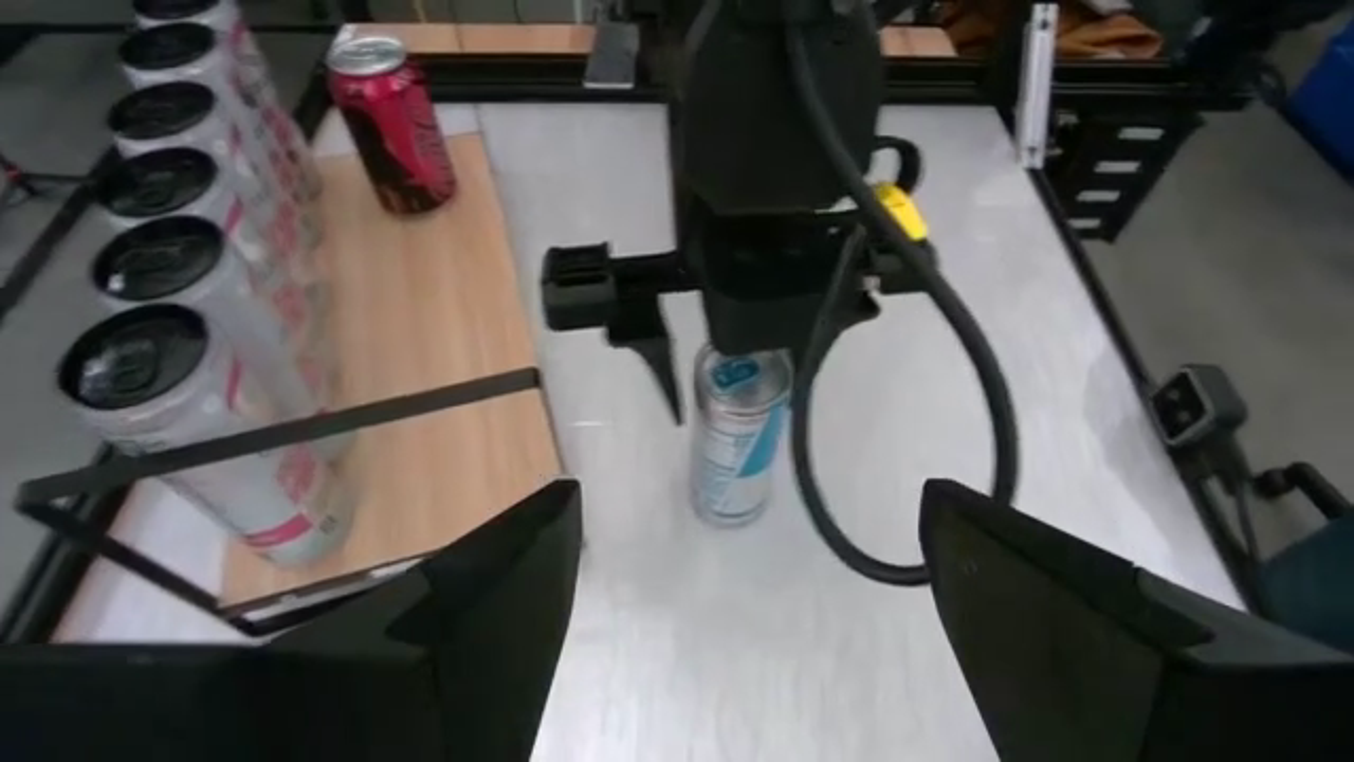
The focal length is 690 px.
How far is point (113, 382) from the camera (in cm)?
26.5
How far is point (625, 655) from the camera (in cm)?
39.7
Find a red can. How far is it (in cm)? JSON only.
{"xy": [377, 92], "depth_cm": 47.1}
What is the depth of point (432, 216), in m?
0.556
